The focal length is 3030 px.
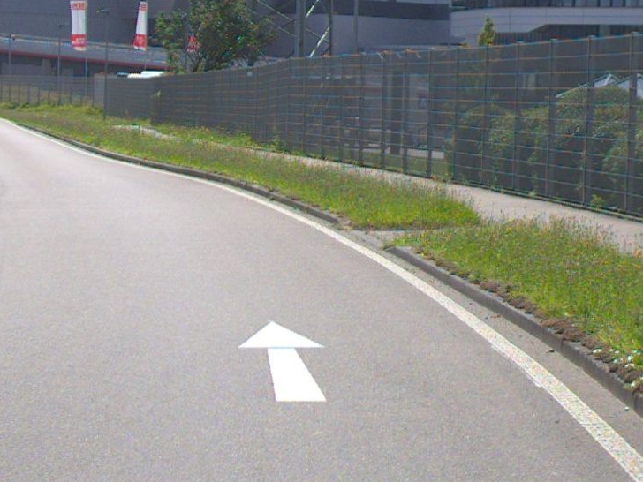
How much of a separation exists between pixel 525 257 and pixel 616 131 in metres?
14.6

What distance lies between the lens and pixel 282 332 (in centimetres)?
1857

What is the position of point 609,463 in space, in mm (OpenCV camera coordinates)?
(1166, 892, 12286)

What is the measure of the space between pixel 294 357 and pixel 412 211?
15.4m

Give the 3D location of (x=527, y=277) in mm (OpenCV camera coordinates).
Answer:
(1452, 258, 21392)

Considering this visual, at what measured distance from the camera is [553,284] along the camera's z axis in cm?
2035

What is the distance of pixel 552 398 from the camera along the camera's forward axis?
1472cm

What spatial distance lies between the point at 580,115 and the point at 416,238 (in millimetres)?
11926

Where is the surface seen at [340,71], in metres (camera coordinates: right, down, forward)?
(0.41, -3.56, 63.77)

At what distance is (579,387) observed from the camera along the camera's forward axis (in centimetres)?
1522

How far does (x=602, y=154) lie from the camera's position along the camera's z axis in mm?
38023

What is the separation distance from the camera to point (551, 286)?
2020 centimetres

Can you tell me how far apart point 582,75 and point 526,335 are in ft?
70.2

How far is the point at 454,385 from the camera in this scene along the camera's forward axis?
15.4 metres

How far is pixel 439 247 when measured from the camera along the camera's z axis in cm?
2610

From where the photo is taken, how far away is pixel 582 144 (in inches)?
1555
